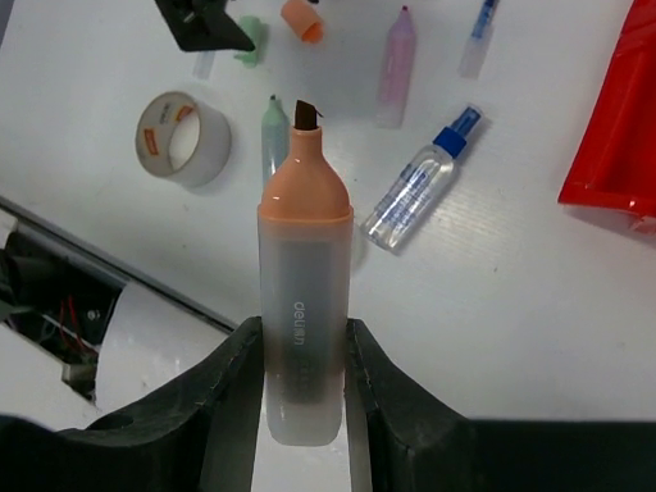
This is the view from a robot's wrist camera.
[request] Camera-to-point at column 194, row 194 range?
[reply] Approx. 51.8 cm.
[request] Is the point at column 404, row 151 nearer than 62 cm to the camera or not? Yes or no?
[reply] Yes.
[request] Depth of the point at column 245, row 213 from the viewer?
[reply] Approx. 49.0 cm.
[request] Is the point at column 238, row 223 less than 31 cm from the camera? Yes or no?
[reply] No.
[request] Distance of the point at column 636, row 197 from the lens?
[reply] Approx. 29.1 cm.
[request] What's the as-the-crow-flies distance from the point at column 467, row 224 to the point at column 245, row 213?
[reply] Approx. 21.1 cm.
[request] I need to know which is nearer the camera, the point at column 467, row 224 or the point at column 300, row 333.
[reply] The point at column 300, row 333.
